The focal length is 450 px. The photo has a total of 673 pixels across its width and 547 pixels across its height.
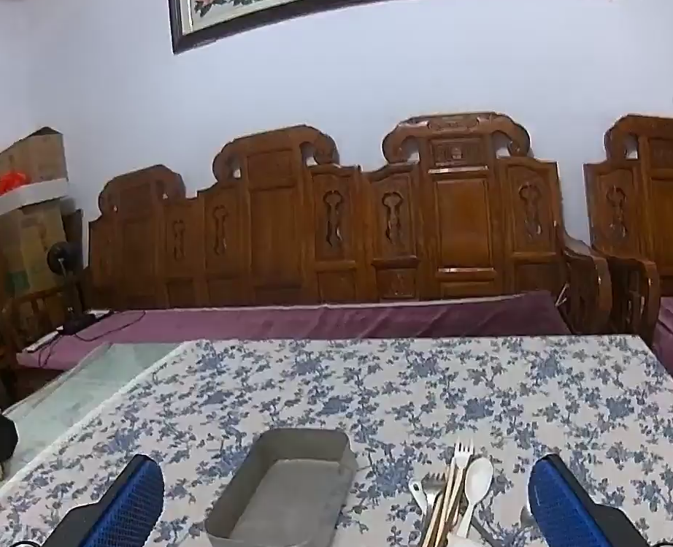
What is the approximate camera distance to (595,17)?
1.270 m

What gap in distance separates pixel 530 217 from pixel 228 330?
1.114 meters

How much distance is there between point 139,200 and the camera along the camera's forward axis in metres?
1.953

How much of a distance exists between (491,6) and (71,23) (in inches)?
83.29

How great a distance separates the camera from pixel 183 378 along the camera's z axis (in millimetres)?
892

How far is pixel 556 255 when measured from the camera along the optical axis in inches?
55.57

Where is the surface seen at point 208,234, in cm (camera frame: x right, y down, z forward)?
(-53.5, -17.1, 183.7)

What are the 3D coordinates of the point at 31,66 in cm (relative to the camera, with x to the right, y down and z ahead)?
(-180.9, -131.7, 204.2)

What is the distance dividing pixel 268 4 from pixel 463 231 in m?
1.211

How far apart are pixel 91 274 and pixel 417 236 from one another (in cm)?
160.6

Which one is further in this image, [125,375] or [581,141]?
[581,141]

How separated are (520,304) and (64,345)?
170.6 centimetres

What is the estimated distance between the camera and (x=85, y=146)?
2038 mm

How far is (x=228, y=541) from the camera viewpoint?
37.5 centimetres

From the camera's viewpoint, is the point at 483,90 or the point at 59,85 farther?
the point at 59,85

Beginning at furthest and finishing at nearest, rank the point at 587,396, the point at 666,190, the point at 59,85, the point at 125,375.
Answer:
the point at 59,85
the point at 666,190
the point at 125,375
the point at 587,396

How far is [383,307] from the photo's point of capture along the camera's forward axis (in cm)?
150.3

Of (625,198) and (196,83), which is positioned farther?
(196,83)

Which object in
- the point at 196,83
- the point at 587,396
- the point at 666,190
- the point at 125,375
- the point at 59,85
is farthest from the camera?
the point at 59,85

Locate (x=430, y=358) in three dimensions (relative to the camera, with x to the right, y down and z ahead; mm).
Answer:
(180, 162, 840)

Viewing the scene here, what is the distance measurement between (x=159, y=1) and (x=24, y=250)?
1.327 m

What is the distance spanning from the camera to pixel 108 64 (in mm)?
1889

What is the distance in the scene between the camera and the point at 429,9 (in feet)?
4.780
